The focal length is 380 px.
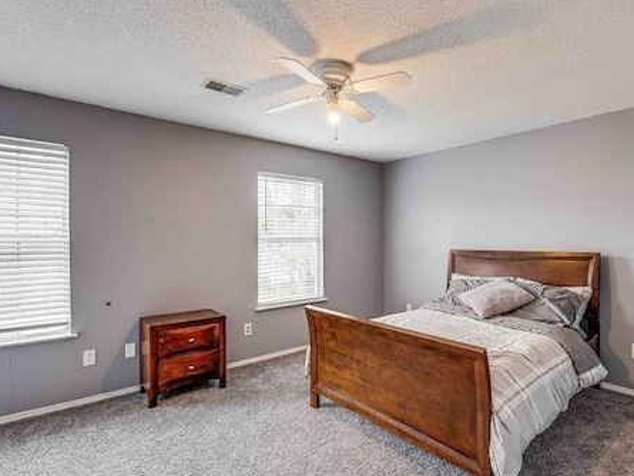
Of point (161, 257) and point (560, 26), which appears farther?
point (161, 257)

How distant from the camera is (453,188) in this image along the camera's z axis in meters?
4.44

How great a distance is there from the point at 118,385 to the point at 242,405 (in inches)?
45.5

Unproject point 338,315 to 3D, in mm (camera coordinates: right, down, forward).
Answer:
(164, 561, 2715)

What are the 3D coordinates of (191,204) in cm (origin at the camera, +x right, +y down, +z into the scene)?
(-120, -32, 381)

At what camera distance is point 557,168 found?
348cm

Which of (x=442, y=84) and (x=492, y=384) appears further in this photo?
(x=442, y=84)

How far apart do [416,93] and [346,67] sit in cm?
74

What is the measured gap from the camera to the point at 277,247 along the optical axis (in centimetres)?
442

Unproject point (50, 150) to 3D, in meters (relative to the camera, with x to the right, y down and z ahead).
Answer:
(-2.04, -0.67, 3.15)

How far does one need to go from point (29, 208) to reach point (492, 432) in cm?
350

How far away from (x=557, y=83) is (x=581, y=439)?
2452mm

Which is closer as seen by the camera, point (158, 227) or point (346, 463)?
point (346, 463)

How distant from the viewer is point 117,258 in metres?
3.42

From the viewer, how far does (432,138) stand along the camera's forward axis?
161 inches

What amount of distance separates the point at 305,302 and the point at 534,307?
8.15 feet

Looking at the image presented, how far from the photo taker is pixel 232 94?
2.98m

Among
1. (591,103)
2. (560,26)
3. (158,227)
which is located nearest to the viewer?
(560,26)

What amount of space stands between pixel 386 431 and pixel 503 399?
38.7 inches

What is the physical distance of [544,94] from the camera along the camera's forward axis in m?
2.79

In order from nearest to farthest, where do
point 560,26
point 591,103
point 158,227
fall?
point 560,26 < point 591,103 < point 158,227

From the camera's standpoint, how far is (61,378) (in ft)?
10.4

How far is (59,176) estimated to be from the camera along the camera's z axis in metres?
3.19
